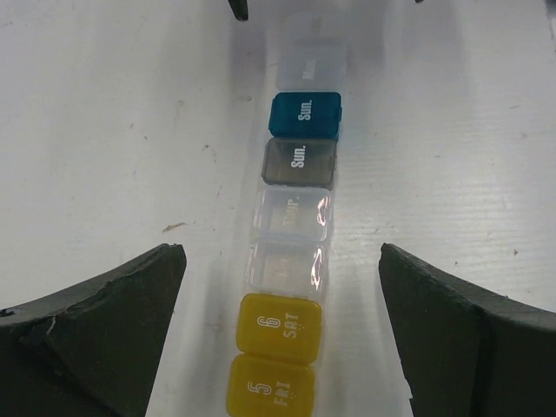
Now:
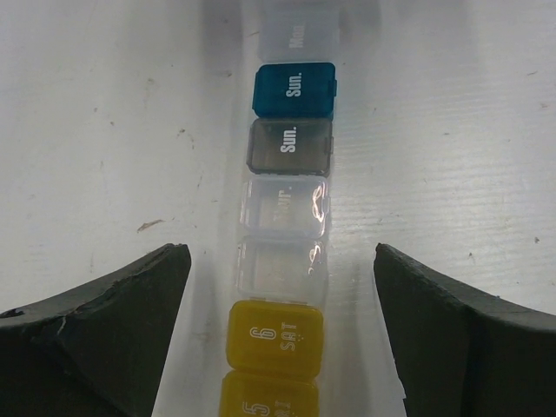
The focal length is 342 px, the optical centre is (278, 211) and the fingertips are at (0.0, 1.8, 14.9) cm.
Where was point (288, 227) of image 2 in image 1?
[295, 231]
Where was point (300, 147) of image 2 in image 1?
[308, 163]
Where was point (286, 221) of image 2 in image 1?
[293, 226]
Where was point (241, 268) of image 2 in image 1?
[252, 265]
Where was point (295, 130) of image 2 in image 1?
[304, 149]
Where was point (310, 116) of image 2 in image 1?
[318, 137]
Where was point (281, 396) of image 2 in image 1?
[282, 378]
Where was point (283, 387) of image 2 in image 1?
[284, 369]
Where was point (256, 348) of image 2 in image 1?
[262, 335]
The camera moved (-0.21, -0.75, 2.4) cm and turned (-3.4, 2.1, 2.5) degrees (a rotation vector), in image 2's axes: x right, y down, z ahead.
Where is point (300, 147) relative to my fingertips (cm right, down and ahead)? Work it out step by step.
In image 1: (308, 163)
Lens distortion: small
Without the rotation = (308, 163) rotated by (3.4, -2.1, -2.5) degrees = (293, 141)
Parallax in x = 293 − 300 = -7 px, too small to triangulate
Depth by eye ≈ 15.8 cm
Right of the camera = (x − centre x) × depth ÷ focal length = (300 − 278) × 15.8 ÷ 342 = 1.0 cm
Down from the camera = (y − centre y) × depth ÷ focal length = (147 − 211) × 15.8 ÷ 342 = -3.0 cm
From the fingertips = (right, down, depth) − fingertips = (1.0, -3.0, 15.8) − (0.0, 1.8, 14.9) = (1.0, -4.8, 0.9) cm
Between the fingers? no
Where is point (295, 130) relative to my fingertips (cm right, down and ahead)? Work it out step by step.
In image 1: (304, 149)
Lens distortion: small
Without the rotation = (304, 149) rotated by (3.4, -2.1, -2.5) degrees = (288, 127)
Parallax in x = 288 − 295 = -7 px, too small to triangulate
Depth by eye ≈ 16.0 cm
Right of the camera = (x − centre x) × depth ÷ focal length = (295 − 278) × 16.0 ÷ 342 = 0.8 cm
Down from the camera = (y − centre y) × depth ÷ focal length = (130 − 211) × 16.0 ÷ 342 = -3.8 cm
From the fingertips = (right, down, depth) − fingertips = (0.8, -3.8, 16.0) − (0.0, 1.8, 14.9) = (0.8, -5.6, 1.1) cm
Between the fingers? no
